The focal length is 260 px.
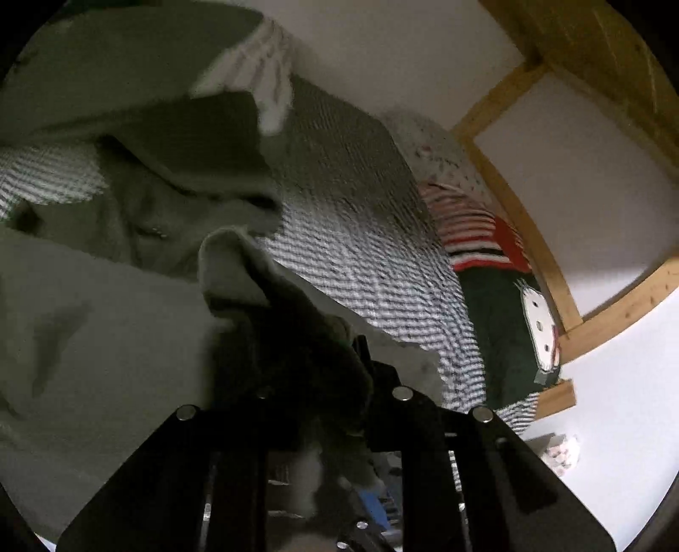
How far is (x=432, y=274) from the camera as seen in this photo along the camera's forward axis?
550 mm

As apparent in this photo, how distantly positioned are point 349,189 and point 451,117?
0.988 meters

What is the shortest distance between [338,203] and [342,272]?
0.168m

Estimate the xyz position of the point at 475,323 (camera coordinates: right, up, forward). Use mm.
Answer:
(322, -92, 540)

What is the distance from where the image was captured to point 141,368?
18.2 centimetres

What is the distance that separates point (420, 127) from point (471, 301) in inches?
29.63

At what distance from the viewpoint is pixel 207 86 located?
302mm

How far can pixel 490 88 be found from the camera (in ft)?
2.818

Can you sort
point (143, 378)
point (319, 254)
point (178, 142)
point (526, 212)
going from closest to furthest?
point (143, 378), point (178, 142), point (319, 254), point (526, 212)

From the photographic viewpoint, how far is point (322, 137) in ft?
1.997

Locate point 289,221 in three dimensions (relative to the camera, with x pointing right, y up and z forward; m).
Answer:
(-0.074, 0.098, 0.393)

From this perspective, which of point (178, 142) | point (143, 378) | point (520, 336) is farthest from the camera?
point (520, 336)

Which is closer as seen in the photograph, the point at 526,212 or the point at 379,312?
the point at 379,312

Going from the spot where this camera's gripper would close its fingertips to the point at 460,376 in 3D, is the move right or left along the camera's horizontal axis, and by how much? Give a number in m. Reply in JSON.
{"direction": "right", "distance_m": 0.228}

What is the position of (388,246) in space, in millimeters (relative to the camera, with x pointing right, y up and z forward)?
(103, 76, 508)

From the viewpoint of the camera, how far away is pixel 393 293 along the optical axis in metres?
0.434

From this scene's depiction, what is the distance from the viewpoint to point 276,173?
0.437 meters

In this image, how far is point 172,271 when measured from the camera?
0.236m

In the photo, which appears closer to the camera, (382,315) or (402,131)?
(382,315)

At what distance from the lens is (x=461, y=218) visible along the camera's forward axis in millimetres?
688

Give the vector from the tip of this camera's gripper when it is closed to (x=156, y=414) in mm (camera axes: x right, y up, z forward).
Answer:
(-161, -81, 40)

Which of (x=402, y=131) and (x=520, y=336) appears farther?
(x=402, y=131)

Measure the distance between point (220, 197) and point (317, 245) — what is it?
0.164m

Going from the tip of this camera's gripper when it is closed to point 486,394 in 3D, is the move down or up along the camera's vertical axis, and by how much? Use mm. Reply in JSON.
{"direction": "down", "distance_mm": 191}

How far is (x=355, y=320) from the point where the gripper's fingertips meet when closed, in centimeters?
20.1

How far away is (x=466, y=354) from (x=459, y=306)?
12.2cm

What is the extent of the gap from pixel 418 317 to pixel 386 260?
0.397 feet
